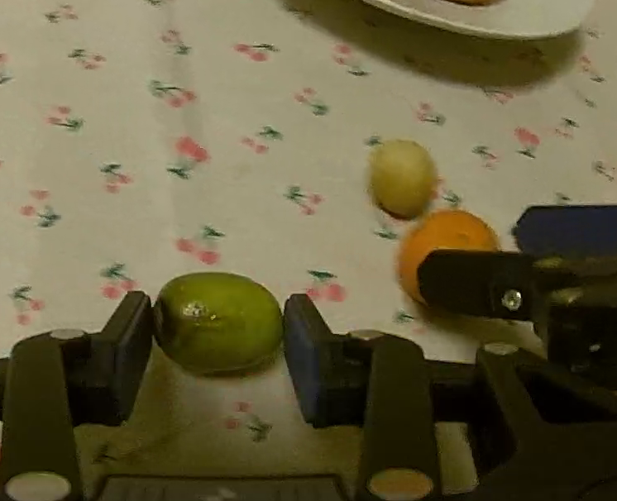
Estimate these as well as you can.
estimated depth of pixel <423, 436>:
77 millimeters
pixel <86, 119> compared to pixel <154, 403>, nearer:
pixel <154, 403>
closer to camera (pixel <179, 402> vs pixel <136, 177>):
pixel <179, 402>
pixel <380, 254> z-depth:
217 millimeters
pixel <248, 218> camera depth:
212 millimeters
Euclidean pixel <380, 254>–pixel <136, 177>:
90 millimeters
